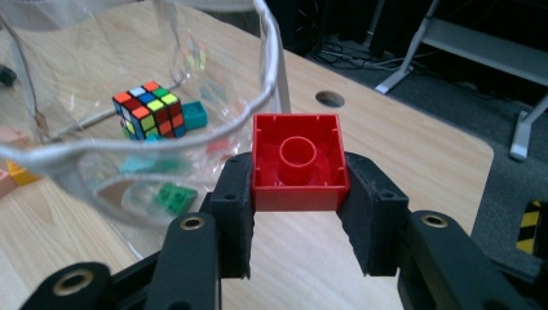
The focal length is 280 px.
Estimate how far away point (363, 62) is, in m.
1.98
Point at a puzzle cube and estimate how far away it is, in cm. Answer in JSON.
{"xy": [147, 106], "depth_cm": 31.8}
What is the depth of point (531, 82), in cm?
171.9
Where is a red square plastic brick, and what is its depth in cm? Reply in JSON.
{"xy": [299, 177], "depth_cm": 9.4}
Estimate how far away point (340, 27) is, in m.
2.22
